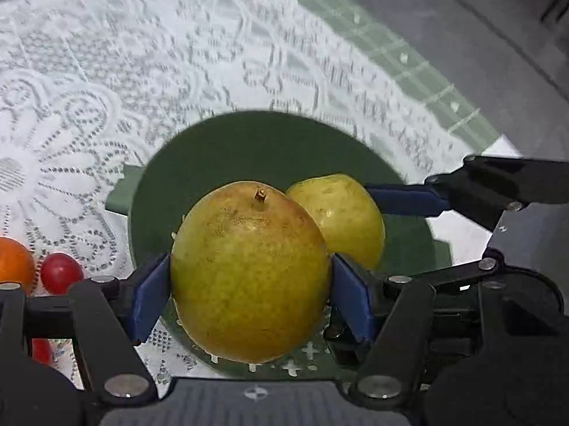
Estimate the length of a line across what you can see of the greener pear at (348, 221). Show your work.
Actual size ≈ 6.1 cm
Edge pixels: (315, 177), (379, 263)
Apparent size = √((379 - 315)² + (263 - 177)²) = 107 px
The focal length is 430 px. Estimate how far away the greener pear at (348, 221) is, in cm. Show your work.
Distance from the camera = focal length × actual size / apparent size = 430 × 6.1 / 107 = 24.5 cm
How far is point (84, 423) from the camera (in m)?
0.050
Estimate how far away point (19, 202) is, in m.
0.304
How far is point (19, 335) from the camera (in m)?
0.069
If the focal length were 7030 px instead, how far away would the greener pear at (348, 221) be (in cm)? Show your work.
Distance from the camera = focal length × actual size / apparent size = 7030 × 6.1 / 107 = 400.8 cm
